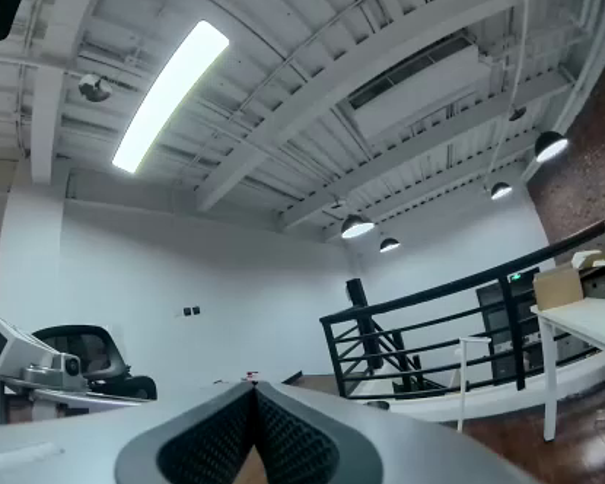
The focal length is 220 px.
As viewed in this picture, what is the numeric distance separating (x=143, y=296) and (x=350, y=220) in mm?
2878

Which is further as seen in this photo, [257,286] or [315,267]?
[315,267]

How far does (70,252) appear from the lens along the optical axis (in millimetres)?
1363

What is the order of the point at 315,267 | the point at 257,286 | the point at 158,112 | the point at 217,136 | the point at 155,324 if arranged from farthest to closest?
the point at 315,267 → the point at 257,286 → the point at 217,136 → the point at 155,324 → the point at 158,112

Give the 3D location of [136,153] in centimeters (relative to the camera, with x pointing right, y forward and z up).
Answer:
(-115.7, 128.0, 68.7)

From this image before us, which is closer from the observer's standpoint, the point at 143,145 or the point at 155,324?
the point at 143,145

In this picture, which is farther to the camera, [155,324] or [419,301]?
[155,324]

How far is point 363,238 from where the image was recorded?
23.708 feet

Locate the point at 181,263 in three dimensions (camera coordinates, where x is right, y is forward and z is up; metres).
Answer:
(-1.442, 2.368, -0.229)

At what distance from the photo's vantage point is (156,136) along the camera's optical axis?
124.2 centimetres

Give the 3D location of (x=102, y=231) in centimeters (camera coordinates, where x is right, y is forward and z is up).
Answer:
(-201.2, 169.9, 18.2)

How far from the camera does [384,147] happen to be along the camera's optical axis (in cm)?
336.2

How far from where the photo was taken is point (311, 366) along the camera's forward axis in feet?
12.041

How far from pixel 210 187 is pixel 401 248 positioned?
5.783 m

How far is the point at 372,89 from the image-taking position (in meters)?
2.005

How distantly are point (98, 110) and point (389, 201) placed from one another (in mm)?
5440

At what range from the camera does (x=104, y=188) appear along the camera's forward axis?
1.829 meters

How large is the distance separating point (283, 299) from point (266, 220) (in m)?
1.489

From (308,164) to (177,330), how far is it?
281.8 centimetres

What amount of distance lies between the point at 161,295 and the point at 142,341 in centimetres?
54.8

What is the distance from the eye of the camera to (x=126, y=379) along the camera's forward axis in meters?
0.501

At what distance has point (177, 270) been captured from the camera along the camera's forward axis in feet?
7.500

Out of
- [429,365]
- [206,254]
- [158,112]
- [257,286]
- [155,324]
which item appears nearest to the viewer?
[158,112]
